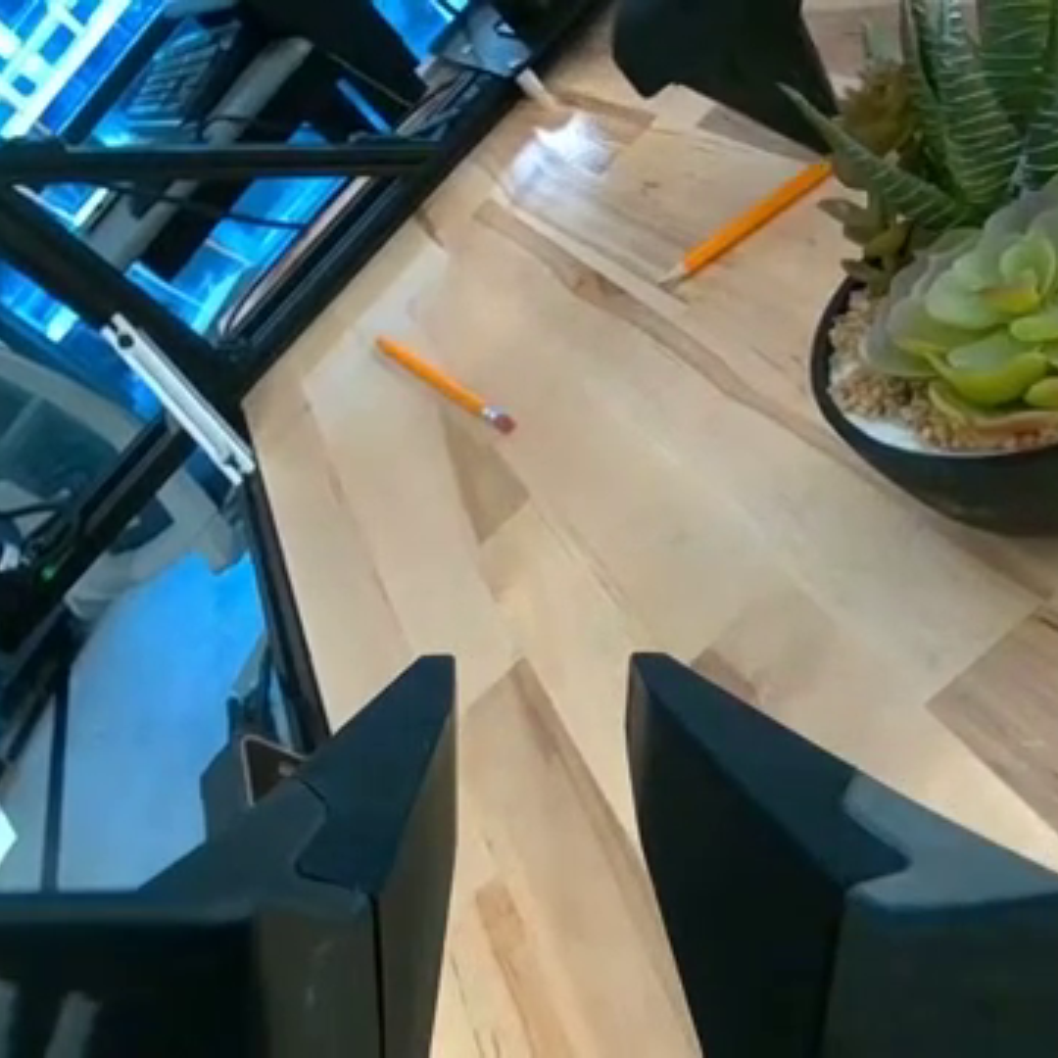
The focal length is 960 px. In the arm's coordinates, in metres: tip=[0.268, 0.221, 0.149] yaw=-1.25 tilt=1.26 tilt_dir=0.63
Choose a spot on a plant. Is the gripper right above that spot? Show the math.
Plant: pixel (1041, 318)
Spot straight below the gripper: (1052, 1025)
Gap right in the picture ≈ 0.066 m
Gap up in the picture ≈ 0.103 m
Picture right, in the arm's axes = (cos(yaw), sin(yaw)) = (cos(-1.25), sin(-1.25)) = (0.315, -0.949)
Picture up, in the arm's axes = (-sin(yaw), cos(yaw)) = (0.949, 0.315)
Move = gap right × picture right + gap up × picture up = 0.066 × (0.315, -0.949) + 0.103 × (0.949, 0.315) = (0.119, -0.030) m
Goal = tip + move = (0.268, 0.221) + (0.119, -0.030) = (0.387, 0.191) m
Length of the move = √(0.119² + (-0.030)²) = 0.123 m
Lined up (within 0.02 m)? 0.123 ≥ 0.02, so no
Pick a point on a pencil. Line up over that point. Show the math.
Pencil: pixel (727, 239)
Spot straight below the gripper: (1052, 1025)
Gap right in the picture ≈ -0.005 m
Gap up in the picture ≈ 0.316 m
Picture right, in the arm's axes = (cos(yaw), sin(yaw)) = (cos(-1.25), sin(-1.25)) = (0.315, -0.949)
Picture up, in the arm's axes = (-sin(yaw), cos(yaw)) = (0.949, 0.315)
Move = gap right × picture right + gap up × picture up = -0.005 × (0.315, -0.949) + 0.316 × (0.949, 0.315) = (0.298, 0.104) m
Goal = tip + move = (0.268, 0.221) + (0.298, 0.104) = (0.566, 0.325) m
Length of the move = √(0.298² + 0.104²) = 0.316 m
Lined up before moving (within 0.02 m)? 0.316 ≥ 0.02, so no
